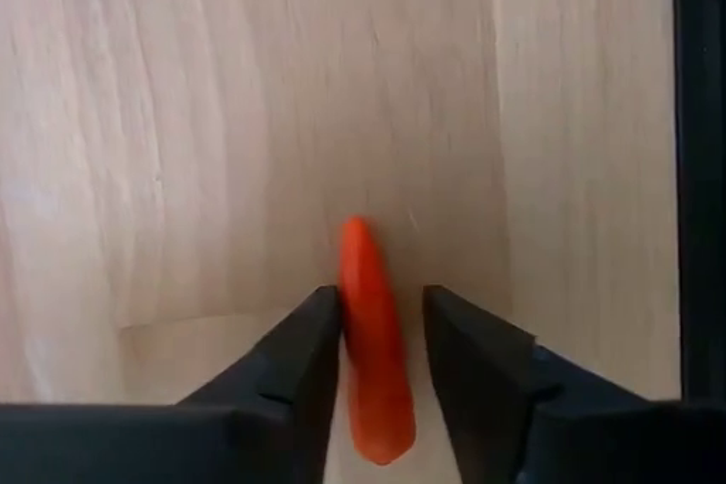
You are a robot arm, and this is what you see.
**In a mirrored copy of the camera image, which side of the slim orange carrot seen at (372, 350) would the black frame rail seen at (713, 187) appear on: right or left?**
left

**If the gripper must move away from the black frame rail seen at (713, 187), should it shift right or left in this view?**
left

**Discarding the one that sits higher in the picture, which of the black frame rail seen at (713, 187) or the slim orange carrot seen at (372, 350) is kept?**
the slim orange carrot

